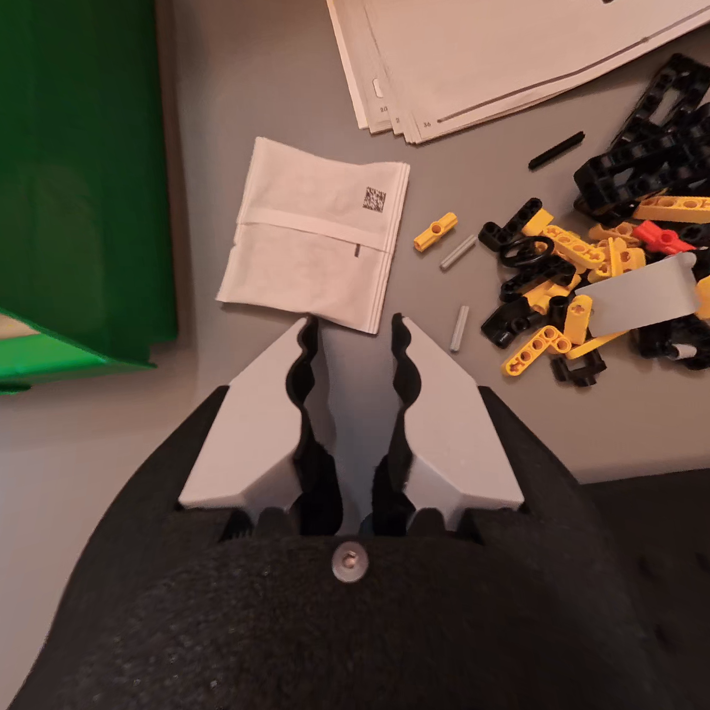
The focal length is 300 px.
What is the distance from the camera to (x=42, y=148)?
0.094m

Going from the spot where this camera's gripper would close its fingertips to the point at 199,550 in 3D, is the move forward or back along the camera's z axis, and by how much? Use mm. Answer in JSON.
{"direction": "back", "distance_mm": 98}

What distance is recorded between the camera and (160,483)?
0.216ft

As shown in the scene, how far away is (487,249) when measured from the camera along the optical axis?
15.7 centimetres

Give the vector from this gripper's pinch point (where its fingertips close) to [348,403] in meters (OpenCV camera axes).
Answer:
(-0.003, 0.039, 0.000)

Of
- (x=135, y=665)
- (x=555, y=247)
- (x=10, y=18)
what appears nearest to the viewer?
(x=135, y=665)

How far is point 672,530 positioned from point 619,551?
0.075 feet

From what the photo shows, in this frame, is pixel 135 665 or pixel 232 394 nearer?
pixel 135 665

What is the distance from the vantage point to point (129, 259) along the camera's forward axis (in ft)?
0.430

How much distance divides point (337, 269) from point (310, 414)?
7.8 cm

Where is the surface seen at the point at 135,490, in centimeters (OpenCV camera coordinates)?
(-4.8, 2.9, 6.4)

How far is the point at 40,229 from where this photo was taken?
0.090 meters

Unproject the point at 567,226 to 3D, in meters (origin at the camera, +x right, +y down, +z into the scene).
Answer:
(0.111, -0.067, 0.155)

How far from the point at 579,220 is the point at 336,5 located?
0.190 meters

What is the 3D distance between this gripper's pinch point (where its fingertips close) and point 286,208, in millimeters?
77

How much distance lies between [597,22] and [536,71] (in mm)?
41

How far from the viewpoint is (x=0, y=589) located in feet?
0.504

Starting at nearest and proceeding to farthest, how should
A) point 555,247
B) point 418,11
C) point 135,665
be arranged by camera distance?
point 135,665
point 555,247
point 418,11

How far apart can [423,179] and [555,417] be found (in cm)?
14.1

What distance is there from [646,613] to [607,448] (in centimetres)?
6.2

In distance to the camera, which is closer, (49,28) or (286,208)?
(49,28)

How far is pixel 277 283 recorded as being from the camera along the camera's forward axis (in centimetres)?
16.1

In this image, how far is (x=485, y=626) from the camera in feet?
0.141

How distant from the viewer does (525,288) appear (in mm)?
151

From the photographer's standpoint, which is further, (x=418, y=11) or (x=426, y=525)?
(x=418, y=11)

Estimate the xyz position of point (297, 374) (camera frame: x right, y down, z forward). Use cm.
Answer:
(-1.9, 0.7, 10.1)

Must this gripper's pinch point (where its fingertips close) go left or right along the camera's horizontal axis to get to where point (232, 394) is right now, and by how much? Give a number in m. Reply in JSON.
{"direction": "left", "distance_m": 0.038}
